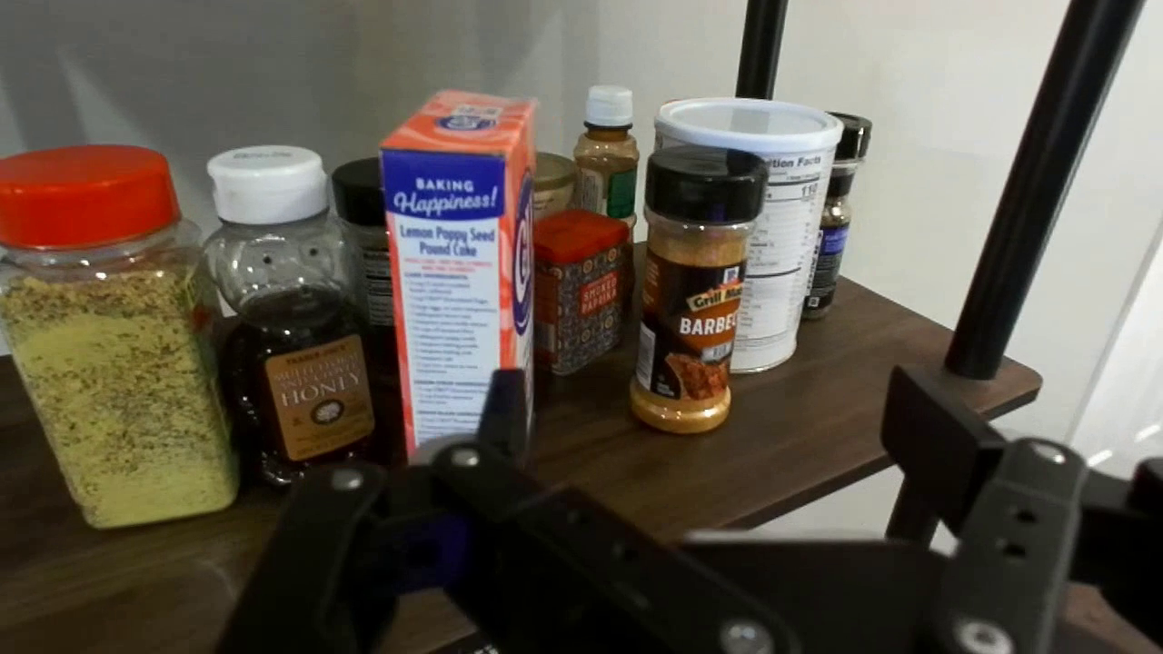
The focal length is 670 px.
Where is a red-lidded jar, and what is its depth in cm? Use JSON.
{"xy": [110, 346], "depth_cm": 23.2}
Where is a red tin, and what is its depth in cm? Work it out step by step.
Pixel: (582, 291)
Endpoints: (582, 209), (582, 368)
Span in pixels = 368 - 209 = 159 px
True span ≈ 9.4 cm
Distance from the camera = focal length × true span / span in pixels = 670 × 9.4 / 159 = 39.6 cm
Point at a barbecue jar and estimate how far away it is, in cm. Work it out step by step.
Pixel: (694, 299)
Endpoints: (665, 431), (712, 146)
Span in pixels = √((712 - 665)² + (431 - 146)²) = 289 px
True span ≈ 14.4 cm
Distance from the camera = focal length × true span / span in pixels = 670 × 14.4 / 289 = 33.4 cm
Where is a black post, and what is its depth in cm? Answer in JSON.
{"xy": [1045, 190], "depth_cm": 34.8}
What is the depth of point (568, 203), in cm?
40.4
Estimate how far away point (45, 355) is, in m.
0.228
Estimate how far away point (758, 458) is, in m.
0.332
